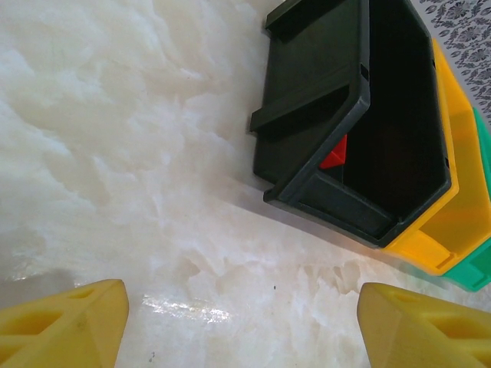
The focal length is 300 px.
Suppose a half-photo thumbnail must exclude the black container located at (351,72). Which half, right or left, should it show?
left
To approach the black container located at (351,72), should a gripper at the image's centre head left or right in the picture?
right
